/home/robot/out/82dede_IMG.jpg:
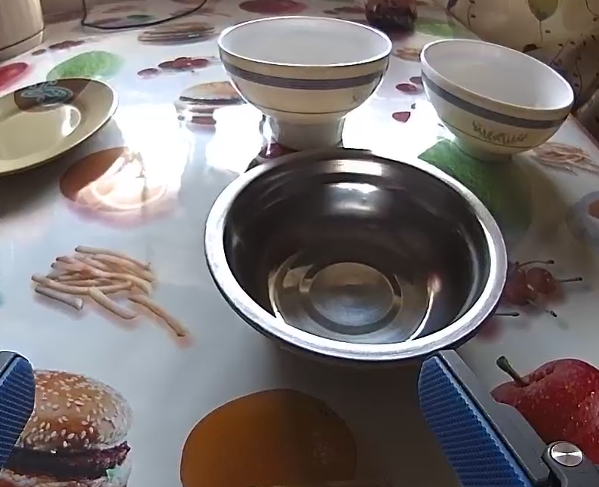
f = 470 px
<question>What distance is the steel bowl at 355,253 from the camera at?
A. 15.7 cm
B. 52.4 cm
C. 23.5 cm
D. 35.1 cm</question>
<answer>C.</answer>
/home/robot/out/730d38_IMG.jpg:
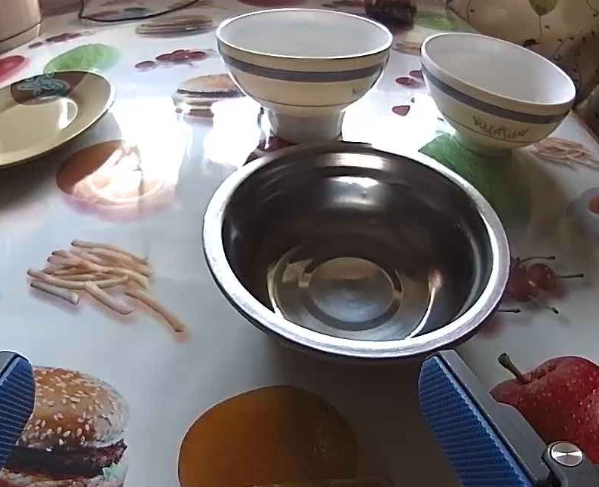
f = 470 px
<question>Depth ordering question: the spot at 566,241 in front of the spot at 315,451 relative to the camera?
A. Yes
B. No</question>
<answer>B.</answer>
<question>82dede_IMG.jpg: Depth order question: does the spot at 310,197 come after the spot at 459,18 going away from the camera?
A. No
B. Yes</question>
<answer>A.</answer>
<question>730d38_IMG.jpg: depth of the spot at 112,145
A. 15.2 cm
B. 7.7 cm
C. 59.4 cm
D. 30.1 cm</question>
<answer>D.</answer>
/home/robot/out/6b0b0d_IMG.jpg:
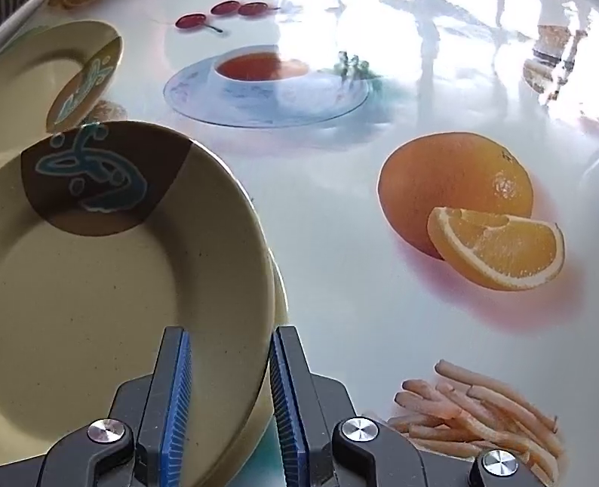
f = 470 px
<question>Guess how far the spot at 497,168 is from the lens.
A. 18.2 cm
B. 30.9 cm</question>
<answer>A.</answer>
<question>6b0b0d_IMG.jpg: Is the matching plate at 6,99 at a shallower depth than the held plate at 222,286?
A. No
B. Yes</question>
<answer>A.</answer>
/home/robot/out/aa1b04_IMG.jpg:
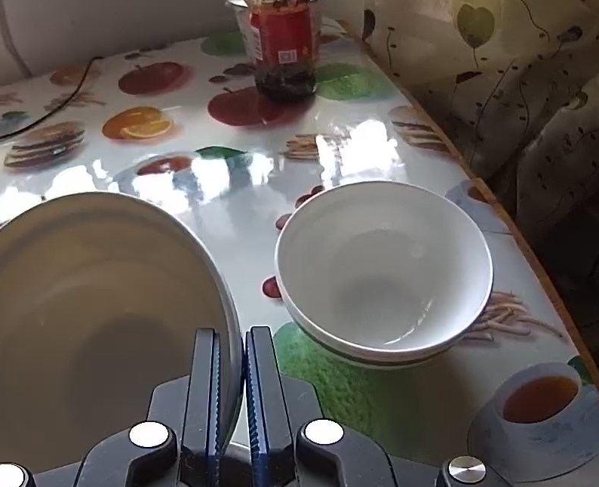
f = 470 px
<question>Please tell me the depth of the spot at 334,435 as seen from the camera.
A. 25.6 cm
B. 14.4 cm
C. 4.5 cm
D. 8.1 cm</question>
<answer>D.</answer>
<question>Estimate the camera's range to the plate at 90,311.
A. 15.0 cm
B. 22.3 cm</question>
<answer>A.</answer>
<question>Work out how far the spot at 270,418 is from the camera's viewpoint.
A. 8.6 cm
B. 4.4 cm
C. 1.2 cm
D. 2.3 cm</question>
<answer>A.</answer>
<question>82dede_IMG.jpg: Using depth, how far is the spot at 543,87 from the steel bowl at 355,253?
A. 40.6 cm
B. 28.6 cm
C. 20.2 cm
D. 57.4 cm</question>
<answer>C.</answer>
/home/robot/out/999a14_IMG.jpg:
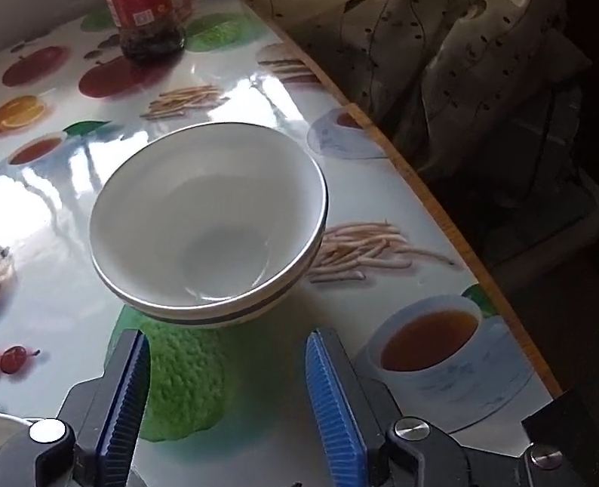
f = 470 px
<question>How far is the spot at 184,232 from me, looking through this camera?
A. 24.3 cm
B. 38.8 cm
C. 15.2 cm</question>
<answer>A.</answer>
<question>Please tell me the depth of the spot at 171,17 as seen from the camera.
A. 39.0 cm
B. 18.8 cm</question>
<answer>A.</answer>
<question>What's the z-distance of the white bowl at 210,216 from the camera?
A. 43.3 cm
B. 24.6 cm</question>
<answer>B.</answer>
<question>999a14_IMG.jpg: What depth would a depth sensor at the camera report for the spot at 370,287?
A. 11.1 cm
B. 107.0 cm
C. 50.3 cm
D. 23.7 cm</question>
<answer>D.</answer>
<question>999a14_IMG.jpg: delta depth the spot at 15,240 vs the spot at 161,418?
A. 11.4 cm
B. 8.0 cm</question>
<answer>B.</answer>
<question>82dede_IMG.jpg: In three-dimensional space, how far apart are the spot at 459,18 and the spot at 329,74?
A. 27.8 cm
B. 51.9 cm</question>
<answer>B.</answer>
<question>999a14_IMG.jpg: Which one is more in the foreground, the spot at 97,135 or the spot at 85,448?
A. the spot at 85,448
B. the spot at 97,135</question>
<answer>A.</answer>
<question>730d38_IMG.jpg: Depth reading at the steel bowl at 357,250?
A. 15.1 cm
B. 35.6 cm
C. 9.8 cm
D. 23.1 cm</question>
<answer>D.</answer>
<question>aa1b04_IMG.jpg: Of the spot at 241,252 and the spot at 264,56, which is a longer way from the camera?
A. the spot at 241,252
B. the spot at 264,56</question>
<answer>B.</answer>
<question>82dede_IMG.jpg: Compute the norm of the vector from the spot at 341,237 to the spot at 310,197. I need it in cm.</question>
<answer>2.6 cm</answer>
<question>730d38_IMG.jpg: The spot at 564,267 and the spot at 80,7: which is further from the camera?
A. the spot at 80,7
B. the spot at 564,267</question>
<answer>A.</answer>
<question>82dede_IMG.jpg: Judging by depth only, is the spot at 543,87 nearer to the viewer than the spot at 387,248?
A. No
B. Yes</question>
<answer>A.</answer>
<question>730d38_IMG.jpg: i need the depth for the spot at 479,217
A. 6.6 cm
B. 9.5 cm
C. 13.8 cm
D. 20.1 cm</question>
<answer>D.</answer>
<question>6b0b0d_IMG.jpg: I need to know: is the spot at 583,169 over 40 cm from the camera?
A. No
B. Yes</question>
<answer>A.</answer>
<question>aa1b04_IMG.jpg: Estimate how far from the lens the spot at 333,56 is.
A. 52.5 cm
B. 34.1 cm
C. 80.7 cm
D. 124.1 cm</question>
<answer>A.</answer>
